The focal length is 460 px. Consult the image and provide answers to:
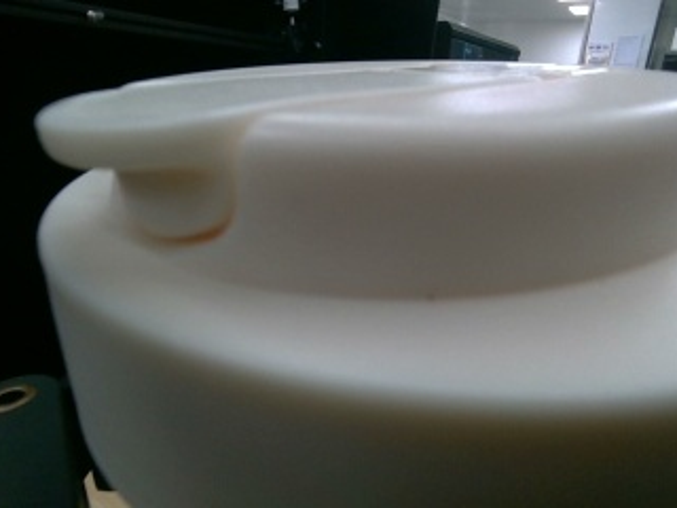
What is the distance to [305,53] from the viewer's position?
4.294 feet

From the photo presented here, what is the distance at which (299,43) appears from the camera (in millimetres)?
1295

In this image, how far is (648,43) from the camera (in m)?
3.78

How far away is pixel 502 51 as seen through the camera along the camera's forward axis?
160.8 cm

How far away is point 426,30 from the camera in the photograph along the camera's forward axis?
1225 millimetres

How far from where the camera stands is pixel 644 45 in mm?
3799

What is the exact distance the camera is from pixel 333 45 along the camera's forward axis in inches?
52.70
